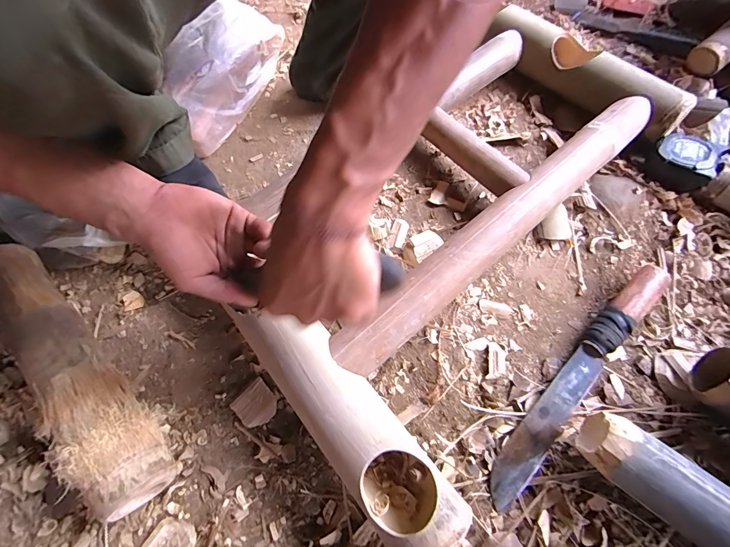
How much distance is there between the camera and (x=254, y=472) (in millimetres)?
384

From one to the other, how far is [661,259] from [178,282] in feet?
1.93

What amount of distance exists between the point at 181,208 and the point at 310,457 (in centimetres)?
29.7

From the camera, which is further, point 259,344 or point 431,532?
point 259,344

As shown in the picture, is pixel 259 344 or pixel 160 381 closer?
pixel 259 344

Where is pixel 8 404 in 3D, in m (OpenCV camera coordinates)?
(-0.426, 0.157, 0.412)

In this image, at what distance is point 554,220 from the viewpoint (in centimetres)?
49.4

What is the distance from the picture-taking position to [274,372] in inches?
14.08

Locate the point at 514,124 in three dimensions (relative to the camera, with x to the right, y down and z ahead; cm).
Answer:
(24.9, -24.9, 57.6)

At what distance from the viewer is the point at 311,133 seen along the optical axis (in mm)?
589

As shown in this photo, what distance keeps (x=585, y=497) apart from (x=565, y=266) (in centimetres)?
27.2

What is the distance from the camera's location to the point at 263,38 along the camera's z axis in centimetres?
55.0

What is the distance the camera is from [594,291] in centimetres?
46.0

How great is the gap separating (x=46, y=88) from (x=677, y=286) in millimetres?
646

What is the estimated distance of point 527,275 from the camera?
46.9 cm

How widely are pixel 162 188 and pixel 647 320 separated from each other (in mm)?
567

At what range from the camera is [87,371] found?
14.53 inches

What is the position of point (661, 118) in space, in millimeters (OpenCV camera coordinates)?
(425, -222, 495)

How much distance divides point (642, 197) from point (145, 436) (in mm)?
687

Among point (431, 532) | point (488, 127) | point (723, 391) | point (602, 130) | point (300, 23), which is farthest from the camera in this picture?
point (300, 23)

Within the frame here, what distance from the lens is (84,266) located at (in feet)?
1.61

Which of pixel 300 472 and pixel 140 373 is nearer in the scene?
pixel 300 472

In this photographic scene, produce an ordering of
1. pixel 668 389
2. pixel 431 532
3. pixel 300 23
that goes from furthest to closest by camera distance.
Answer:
pixel 300 23, pixel 668 389, pixel 431 532
